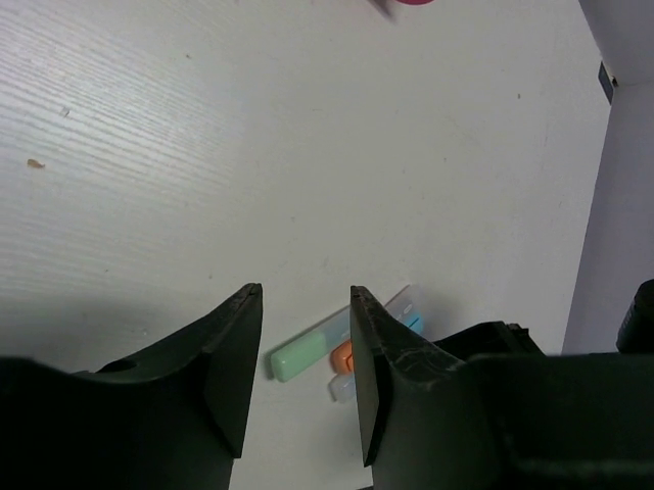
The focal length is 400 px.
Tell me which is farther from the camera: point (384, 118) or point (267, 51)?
point (384, 118)

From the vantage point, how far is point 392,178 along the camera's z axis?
36.3 centimetres

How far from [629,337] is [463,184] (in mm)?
214

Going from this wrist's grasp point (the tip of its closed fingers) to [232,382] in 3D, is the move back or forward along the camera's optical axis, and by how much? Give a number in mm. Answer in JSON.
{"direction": "back", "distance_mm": 49}

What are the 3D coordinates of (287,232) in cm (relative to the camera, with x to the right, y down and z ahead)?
(-2.3, -1.2, 29.3)

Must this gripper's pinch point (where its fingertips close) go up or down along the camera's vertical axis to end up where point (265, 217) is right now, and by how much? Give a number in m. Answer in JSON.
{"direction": "up", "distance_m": 0.038}

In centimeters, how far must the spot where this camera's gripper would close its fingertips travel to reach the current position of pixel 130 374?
8.6

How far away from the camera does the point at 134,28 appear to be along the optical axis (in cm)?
21.1

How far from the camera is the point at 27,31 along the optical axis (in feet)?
0.598

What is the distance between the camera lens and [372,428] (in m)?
0.078

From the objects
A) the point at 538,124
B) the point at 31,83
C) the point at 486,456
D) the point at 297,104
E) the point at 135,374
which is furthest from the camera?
the point at 538,124

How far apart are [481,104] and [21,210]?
17.47 inches

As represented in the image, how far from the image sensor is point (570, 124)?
64.5 centimetres

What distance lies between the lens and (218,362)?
8.8 cm

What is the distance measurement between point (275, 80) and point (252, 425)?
246 millimetres

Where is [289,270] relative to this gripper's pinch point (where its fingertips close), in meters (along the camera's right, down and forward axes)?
(-0.017, -0.001, 0.149)

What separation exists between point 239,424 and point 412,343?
0.181 feet

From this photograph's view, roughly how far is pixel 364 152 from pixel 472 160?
0.591 feet

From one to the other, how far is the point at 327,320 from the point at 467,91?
0.292 metres

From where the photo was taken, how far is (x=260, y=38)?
26.0 cm

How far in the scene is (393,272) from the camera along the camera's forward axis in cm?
38.0

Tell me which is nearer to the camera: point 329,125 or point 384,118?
point 329,125

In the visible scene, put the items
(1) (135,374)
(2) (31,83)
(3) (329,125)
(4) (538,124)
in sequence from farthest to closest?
(4) (538,124), (3) (329,125), (2) (31,83), (1) (135,374)

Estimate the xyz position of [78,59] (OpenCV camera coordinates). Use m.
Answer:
(-0.119, -0.094, 0.196)

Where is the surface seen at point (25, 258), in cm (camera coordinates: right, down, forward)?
(-14.2, 0.5, 19.1)

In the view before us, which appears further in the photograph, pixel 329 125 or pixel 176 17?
pixel 329 125

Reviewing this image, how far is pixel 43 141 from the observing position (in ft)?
0.625
